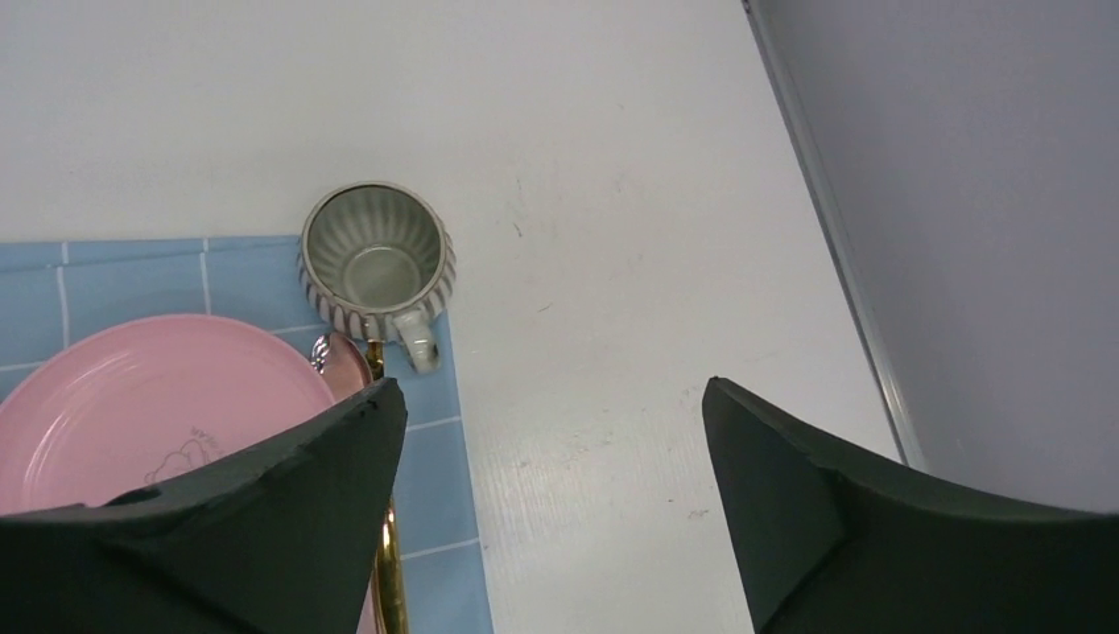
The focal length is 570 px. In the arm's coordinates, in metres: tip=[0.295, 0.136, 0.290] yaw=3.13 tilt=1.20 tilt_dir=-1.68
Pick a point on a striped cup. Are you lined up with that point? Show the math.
Striped cup: at (376, 262)
Spot straight below the gripper: (470, 460)
Offset right in the image ≈ -0.077 m
Offset up in the image ≈ 0.140 m
Image right, in the arm's axes = (cos(yaw), sin(yaw)) = (cos(3.13), sin(3.13)) = (-1.000, 0.012)
Image up, in the arm's axes = (-sin(yaw), cos(yaw)) = (-0.012, -1.000)
Move = offset right × image right + offset up × image up = -0.077 × (-1.000, 0.012) + 0.140 × (-0.012, -1.000) = (0.075, -0.141) m
New position = tip + move = (0.295, 0.136) + (0.075, -0.141) = (0.370, -0.005) m
Distance to move = √(0.075² + (-0.141)²) = 0.160 m
Lined up (within 0.02 m)? 0.160 ≥ 0.02, so no
